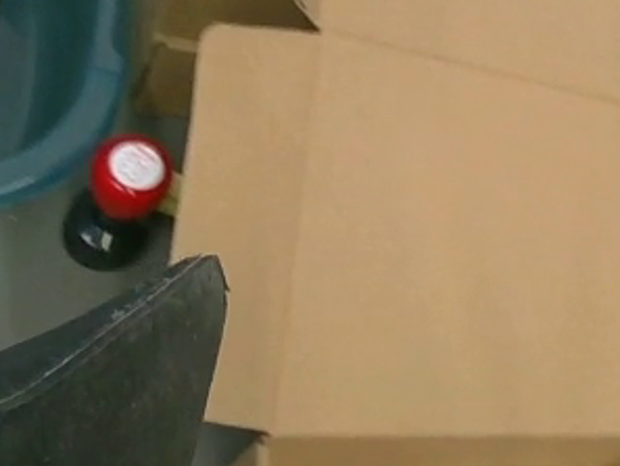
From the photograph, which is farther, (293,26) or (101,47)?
(293,26)

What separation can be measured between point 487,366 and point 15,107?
0.27 metres

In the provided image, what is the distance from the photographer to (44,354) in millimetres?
104

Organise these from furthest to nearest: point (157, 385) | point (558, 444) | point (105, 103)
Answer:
point (558, 444), point (105, 103), point (157, 385)

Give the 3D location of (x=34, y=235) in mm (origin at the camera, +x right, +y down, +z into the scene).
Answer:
(-136, 0, 434)

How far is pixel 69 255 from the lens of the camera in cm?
43.5

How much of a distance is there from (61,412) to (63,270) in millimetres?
348

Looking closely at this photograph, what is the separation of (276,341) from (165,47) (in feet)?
0.60

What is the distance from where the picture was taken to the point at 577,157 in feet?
1.40

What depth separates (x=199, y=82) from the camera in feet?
1.11

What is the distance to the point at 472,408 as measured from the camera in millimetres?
397

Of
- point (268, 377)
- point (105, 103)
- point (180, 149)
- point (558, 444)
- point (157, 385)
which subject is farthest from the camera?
point (180, 149)

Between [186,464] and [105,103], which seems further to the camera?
[105,103]

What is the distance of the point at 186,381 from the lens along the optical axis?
0.451 feet

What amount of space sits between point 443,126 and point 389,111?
0.03 meters

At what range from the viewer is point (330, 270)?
355 millimetres

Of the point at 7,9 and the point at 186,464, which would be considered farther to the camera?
the point at 7,9

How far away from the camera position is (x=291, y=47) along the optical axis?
0.36 meters

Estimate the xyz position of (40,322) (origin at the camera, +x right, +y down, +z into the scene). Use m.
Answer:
(-0.126, 0.042, 0.416)

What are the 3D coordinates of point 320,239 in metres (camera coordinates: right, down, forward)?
(0.005, 0.002, 0.353)

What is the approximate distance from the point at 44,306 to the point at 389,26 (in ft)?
0.70

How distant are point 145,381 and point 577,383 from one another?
34.7cm

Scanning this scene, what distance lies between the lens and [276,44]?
1.172 feet
